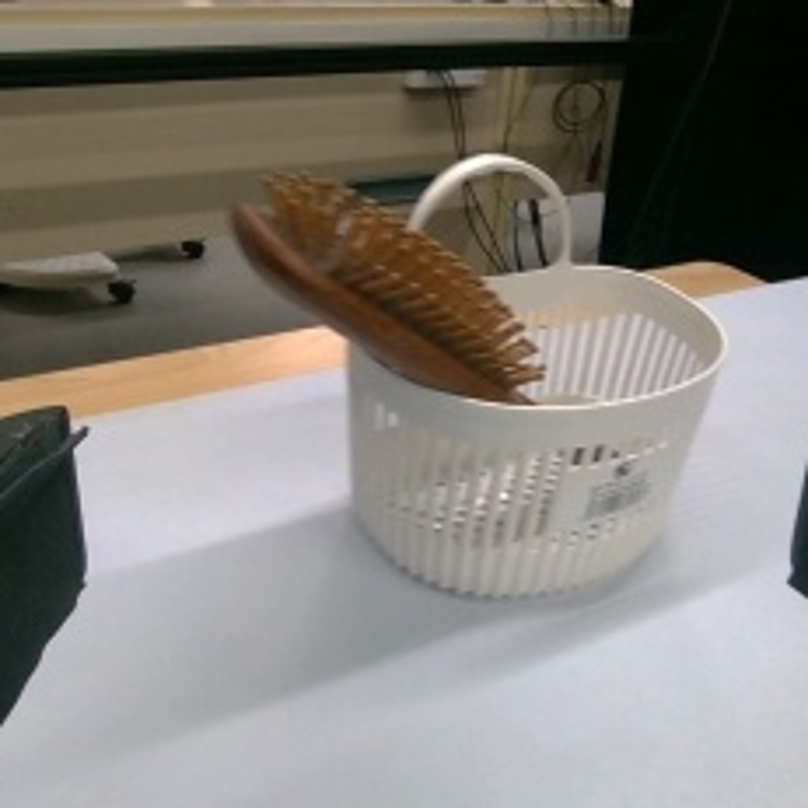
From the viewpoint of this photo, the handle is 12.7 inches away.
The longest measurement of the brown wooden hairbrush is around 4.3 inches.
Between the brown wooden hairbrush and the basket, the one lying at greater depth is the basket.
